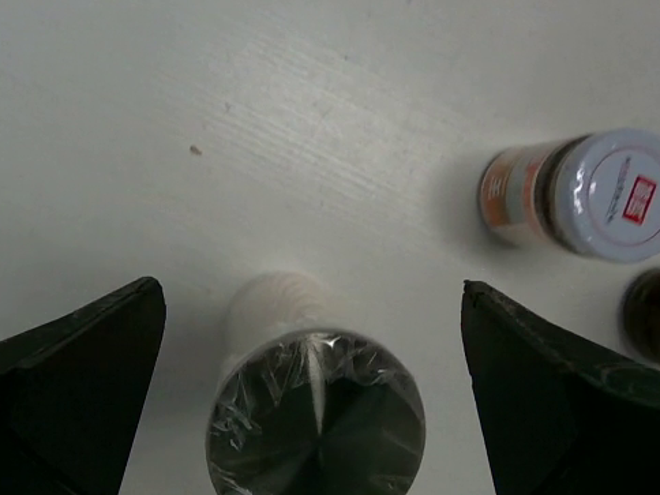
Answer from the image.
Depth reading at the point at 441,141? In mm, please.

319

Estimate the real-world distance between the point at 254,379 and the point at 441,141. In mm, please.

211

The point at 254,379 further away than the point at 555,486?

yes

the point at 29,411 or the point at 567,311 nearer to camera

point at 29,411

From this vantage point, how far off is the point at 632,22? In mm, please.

333

